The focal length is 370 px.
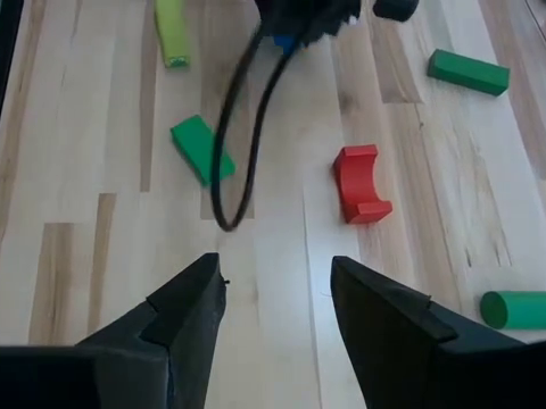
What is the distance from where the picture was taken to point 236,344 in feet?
0.917

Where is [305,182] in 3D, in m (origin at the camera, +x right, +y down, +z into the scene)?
(0.028, -0.020, 0.331)

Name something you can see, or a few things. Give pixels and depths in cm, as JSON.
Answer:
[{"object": "red arch block", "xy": [361, 181], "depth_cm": 32.6}]

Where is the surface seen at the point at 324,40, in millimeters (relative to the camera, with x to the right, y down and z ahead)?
(53, -170, 386)

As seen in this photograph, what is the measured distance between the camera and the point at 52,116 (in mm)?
324

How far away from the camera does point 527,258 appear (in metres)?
0.331

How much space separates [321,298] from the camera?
299 mm

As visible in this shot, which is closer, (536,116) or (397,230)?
(397,230)

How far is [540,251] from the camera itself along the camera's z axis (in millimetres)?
334

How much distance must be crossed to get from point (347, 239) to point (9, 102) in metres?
0.333

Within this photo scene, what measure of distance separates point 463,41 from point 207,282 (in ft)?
1.412

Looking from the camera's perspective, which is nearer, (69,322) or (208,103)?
(69,322)

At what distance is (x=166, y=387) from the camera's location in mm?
60

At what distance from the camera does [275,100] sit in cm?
35.6

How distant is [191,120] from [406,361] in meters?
0.293

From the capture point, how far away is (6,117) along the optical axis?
31.8 centimetres

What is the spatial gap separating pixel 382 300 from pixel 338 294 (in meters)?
0.026

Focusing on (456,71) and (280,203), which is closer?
(280,203)
